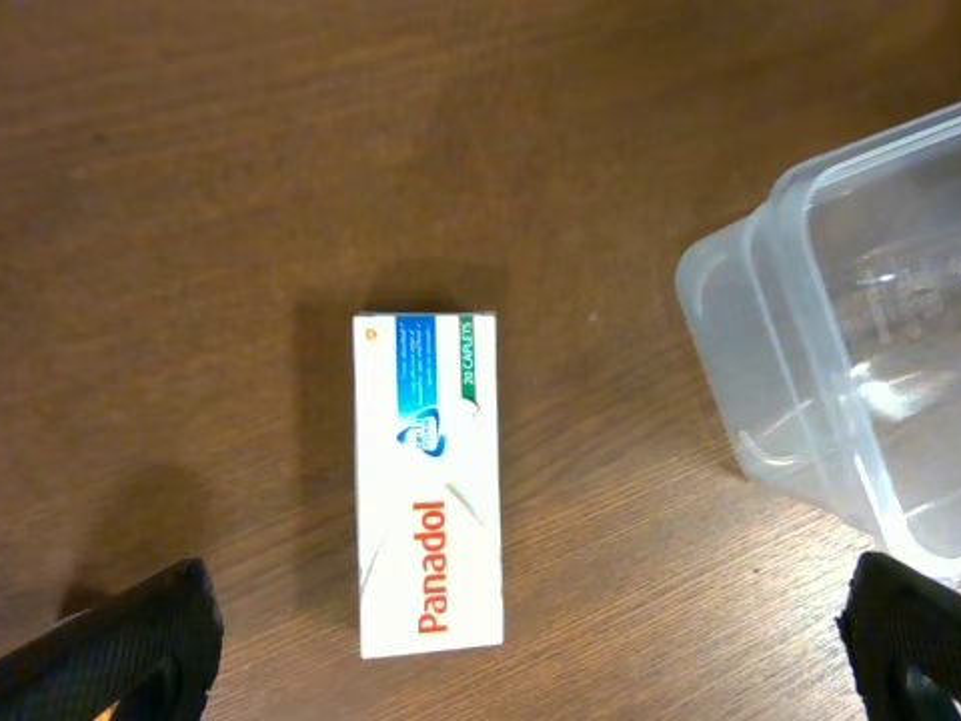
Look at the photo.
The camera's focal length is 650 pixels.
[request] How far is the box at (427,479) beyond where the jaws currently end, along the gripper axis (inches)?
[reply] 4.7 inches
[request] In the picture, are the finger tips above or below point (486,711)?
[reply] above
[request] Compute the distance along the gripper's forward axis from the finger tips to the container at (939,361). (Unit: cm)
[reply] 20.9 centimeters
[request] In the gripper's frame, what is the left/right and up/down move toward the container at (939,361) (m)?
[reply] right 0.194 meters, then down 0.064 meters
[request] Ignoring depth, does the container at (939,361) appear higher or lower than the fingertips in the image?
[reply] higher
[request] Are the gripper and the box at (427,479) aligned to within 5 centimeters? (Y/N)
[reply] N
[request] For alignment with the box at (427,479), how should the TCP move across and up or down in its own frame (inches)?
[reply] left 1.5 inches, then down 2.6 inches
